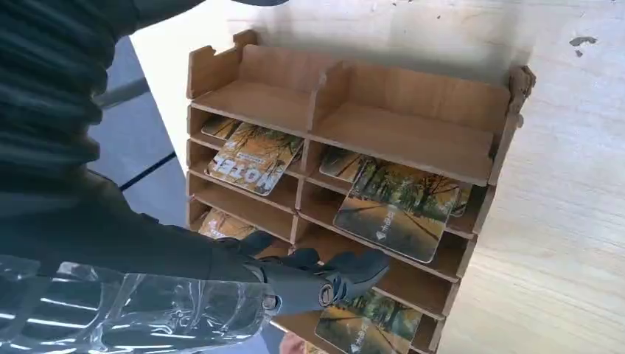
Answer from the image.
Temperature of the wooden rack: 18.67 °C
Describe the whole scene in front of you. A brown wooden rack with two columns of compartments stands on a pale wooden surface, and several of its slots hold cards printed with yellow-brown tree scenes. A dark robotic hand and arm, partly wrapped in clear plastic, reaches across from the left. The open compartments at the top of the rack are empty.
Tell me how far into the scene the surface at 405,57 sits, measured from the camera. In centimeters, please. About 21.3 centimeters
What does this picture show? A dark robotic hand is reaching over a brown wooden rack whose compartments hold printed cards.
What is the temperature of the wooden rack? 18.67 °C
